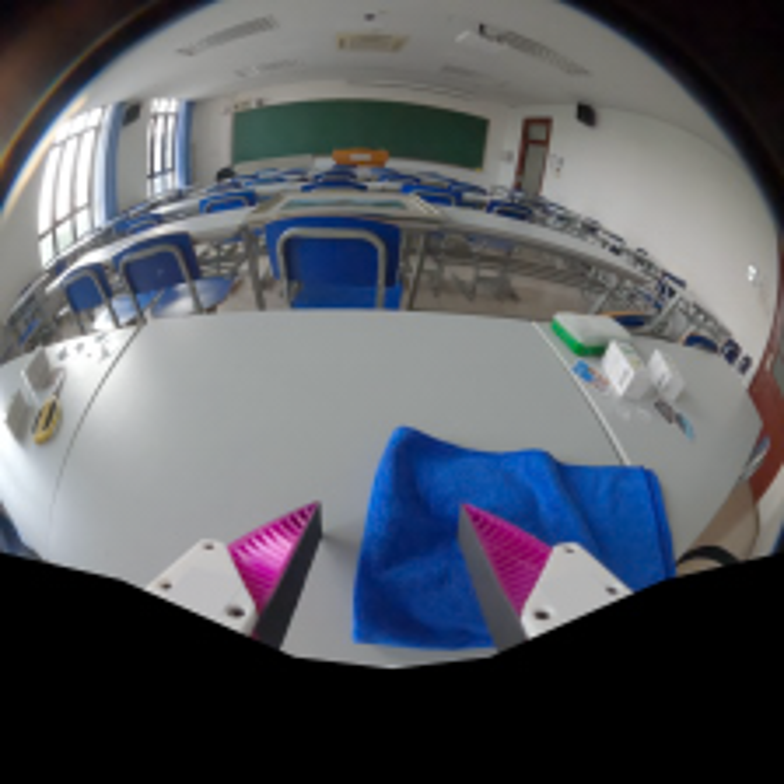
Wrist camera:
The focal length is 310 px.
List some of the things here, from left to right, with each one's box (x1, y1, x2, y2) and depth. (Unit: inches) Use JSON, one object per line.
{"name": "blue chair", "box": [112, 231, 234, 322], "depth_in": 29.1}
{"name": "blue chair", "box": [200, 189, 259, 214], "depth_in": 55.2}
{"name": "blue chair", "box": [266, 217, 402, 308], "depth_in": 30.7}
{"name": "blue towel", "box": [354, 427, 676, 651], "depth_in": 5.9}
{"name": "blue chair", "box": [402, 182, 458, 206], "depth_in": 61.5}
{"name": "blue chair", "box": [486, 200, 532, 220], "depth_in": 64.3}
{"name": "green and white box", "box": [553, 312, 630, 357], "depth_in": 14.7}
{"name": "white box", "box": [602, 340, 651, 399], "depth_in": 12.3}

